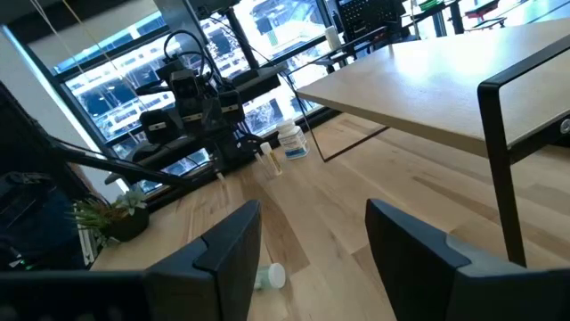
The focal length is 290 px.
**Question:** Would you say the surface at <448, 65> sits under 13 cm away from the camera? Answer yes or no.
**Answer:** No.

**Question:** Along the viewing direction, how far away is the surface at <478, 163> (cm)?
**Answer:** 37.2 cm.

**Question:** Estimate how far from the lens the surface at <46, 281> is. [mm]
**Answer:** 35 mm.

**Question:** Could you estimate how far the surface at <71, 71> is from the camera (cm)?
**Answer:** 246.7 cm.

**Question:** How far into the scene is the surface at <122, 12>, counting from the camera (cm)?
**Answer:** 245.9 cm.

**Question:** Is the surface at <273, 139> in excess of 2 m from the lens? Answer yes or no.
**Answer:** No.

